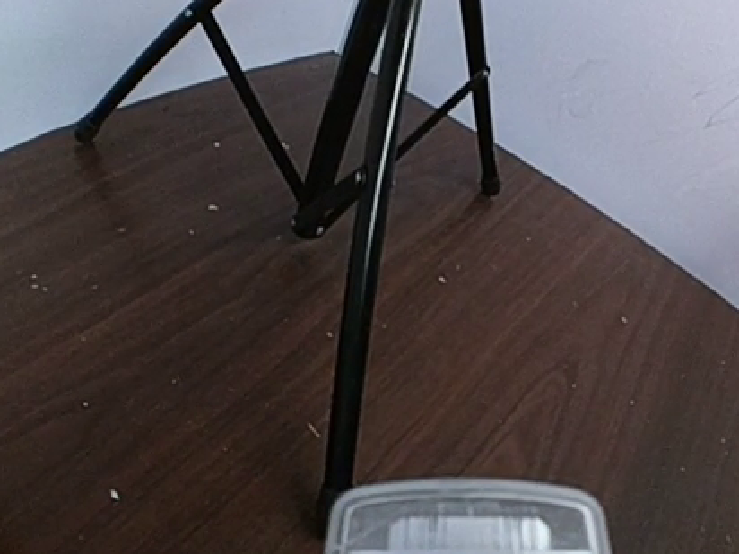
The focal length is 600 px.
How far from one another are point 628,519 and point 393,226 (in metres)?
0.270

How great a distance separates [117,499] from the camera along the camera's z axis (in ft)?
0.823

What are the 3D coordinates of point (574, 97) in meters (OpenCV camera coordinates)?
(0.218, -0.200, 0.614)

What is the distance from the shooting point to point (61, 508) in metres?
0.239

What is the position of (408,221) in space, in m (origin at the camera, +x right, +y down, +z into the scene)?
(0.030, -0.044, 0.473)

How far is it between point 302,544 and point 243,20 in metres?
0.494

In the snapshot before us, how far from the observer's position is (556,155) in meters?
0.654

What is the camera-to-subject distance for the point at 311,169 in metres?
0.373

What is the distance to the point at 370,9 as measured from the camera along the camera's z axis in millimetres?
303

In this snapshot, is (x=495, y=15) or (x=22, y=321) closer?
(x=22, y=321)

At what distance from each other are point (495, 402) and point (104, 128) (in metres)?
0.376

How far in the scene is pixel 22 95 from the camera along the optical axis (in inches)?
16.10

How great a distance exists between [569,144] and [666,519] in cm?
44.3

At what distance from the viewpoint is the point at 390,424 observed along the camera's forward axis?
12.77 inches

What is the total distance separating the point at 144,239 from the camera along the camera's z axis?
1.246 ft

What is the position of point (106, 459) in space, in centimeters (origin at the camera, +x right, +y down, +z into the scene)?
(-12.8, 8.4, 26.3)

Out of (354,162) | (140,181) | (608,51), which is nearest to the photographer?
(140,181)

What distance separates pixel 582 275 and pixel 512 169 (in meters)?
0.154

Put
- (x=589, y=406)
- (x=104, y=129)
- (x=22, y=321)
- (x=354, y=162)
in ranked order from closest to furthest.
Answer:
(x=22, y=321)
(x=589, y=406)
(x=104, y=129)
(x=354, y=162)

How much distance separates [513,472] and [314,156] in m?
0.221

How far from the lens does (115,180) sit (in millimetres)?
416

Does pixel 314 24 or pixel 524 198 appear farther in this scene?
pixel 314 24

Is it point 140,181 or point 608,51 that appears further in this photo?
point 608,51
